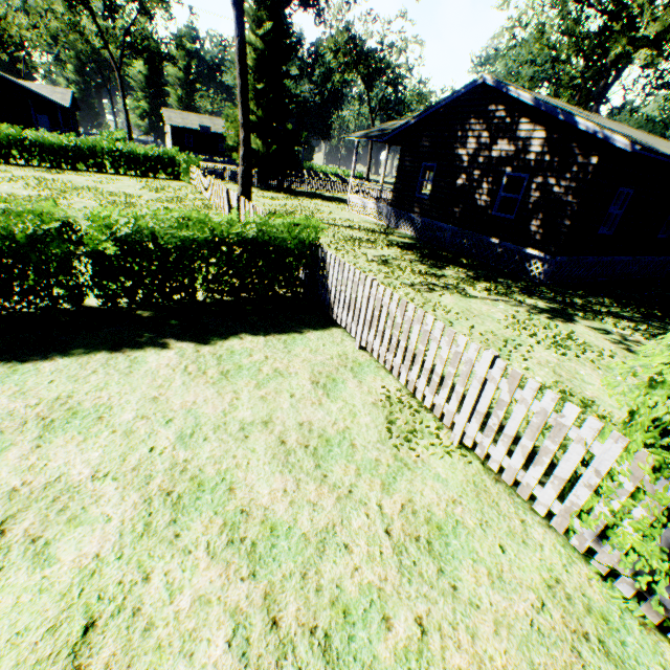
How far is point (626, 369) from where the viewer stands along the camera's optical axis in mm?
2838

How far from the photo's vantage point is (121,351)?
5.24 metres

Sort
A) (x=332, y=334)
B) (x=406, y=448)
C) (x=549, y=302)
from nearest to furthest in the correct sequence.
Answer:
(x=406, y=448) → (x=332, y=334) → (x=549, y=302)

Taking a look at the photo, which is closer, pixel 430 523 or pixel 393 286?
pixel 430 523

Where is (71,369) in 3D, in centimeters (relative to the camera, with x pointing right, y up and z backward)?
(-370, -48, -470)

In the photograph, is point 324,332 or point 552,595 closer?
point 552,595

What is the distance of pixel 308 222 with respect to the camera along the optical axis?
750 cm

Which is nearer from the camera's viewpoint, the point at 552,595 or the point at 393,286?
the point at 552,595

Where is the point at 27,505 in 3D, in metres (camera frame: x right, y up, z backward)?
(-2.74, -1.52, -2.99)

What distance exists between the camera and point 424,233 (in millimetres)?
19328

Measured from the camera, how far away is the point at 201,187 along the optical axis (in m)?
20.8

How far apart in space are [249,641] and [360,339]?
176 inches

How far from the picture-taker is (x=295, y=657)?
2.32m

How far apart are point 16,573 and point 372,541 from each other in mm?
2818

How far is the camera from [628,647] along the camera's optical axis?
2627mm

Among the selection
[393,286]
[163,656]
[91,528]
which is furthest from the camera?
[393,286]

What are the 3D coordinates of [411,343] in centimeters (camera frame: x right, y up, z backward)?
(112, -13, -489)

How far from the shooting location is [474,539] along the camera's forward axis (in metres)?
3.26

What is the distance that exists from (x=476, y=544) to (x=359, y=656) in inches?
58.3

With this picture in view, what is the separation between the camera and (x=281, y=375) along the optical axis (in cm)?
523

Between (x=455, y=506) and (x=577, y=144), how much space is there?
12723mm

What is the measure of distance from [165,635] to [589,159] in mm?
14642

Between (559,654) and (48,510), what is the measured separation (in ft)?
14.3
